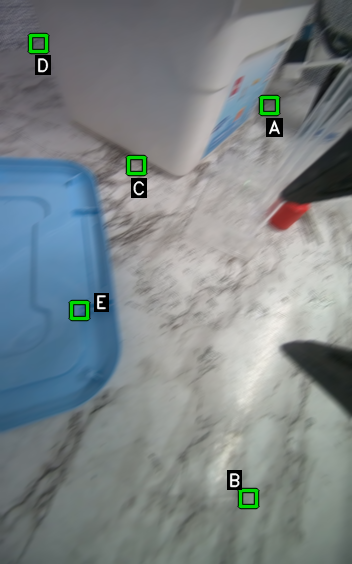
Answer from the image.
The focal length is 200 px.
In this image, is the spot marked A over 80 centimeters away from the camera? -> no
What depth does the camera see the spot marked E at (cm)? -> approx. 16.2 centimeters
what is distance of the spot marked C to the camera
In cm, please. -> approx. 26.8 centimeters
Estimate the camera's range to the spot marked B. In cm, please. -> approx. 13.4 centimeters
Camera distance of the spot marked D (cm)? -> approx. 38.6 centimeters
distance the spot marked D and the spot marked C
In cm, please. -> approx. 38.5 centimeters
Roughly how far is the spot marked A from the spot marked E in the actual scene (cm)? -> approx. 57.8 centimeters
